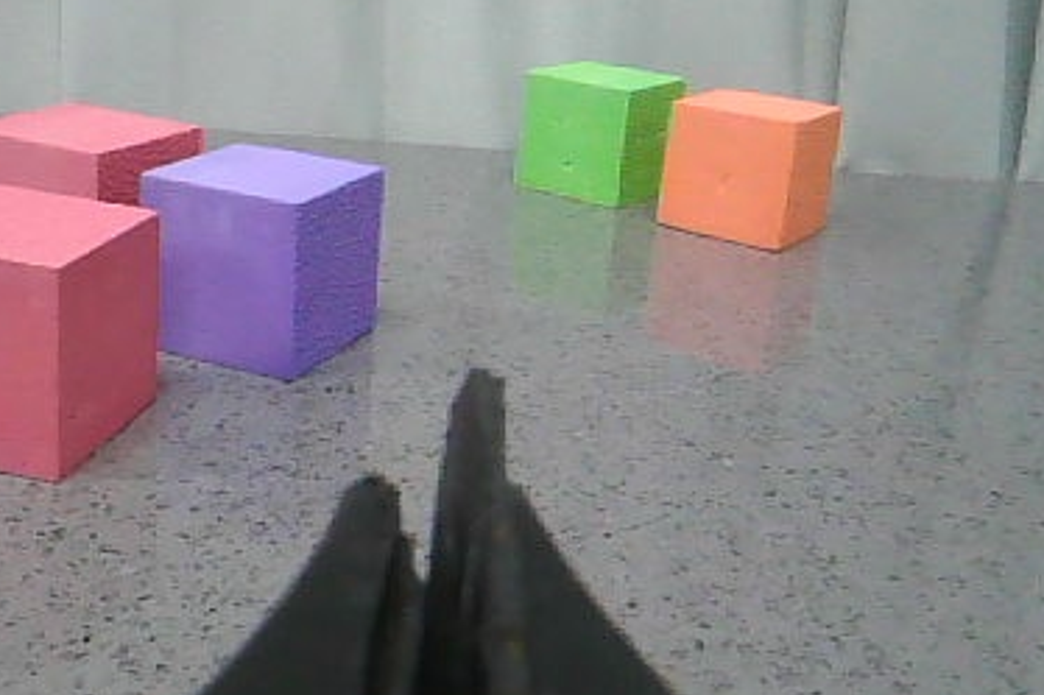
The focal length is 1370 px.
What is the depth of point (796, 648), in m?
0.313
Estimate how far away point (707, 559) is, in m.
0.347
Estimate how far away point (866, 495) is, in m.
0.389
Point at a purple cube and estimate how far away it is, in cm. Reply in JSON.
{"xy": [269, 230], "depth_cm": 42.7}
